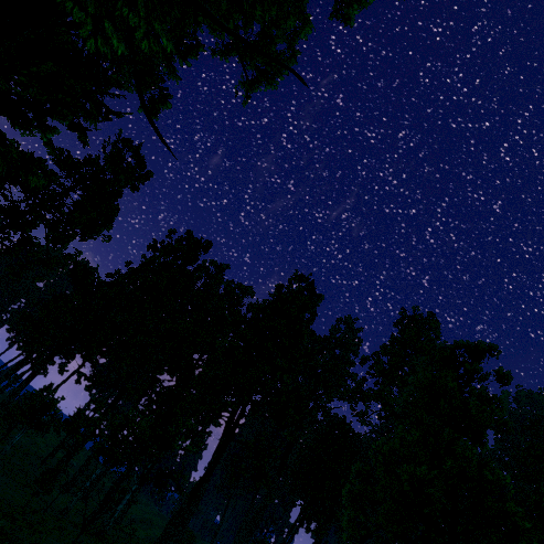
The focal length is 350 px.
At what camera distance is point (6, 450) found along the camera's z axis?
34.5 meters

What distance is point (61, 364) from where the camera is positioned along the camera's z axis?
62.8 meters

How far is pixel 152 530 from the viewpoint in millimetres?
53078

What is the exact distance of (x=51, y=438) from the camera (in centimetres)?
6830

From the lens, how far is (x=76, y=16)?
33.4 feet

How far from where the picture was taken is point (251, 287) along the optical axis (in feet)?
188

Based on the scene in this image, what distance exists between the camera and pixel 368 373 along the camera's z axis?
5385 centimetres
